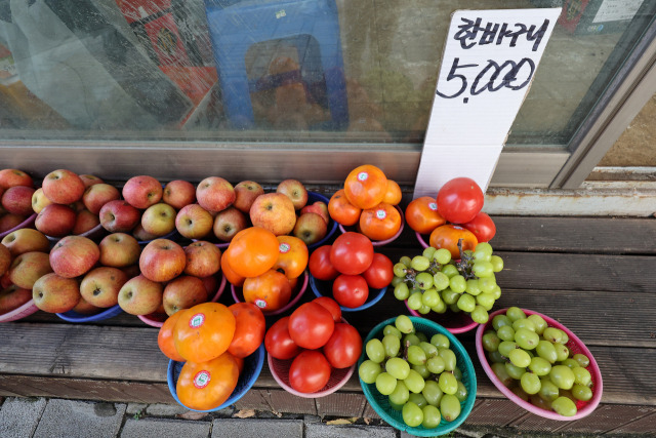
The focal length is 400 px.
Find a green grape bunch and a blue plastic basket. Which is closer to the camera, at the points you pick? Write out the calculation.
Green grape bunch: at (537, 362), depth ≈ 53.7 cm
Blue plastic basket: at (241, 383), depth ≈ 59.4 cm
Depths: 53.7 < 59.4
Answer: green grape bunch
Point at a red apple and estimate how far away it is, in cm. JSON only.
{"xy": [74, 256], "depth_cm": 63.4}
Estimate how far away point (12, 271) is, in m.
0.665
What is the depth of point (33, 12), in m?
0.680
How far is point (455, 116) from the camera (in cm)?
65.8
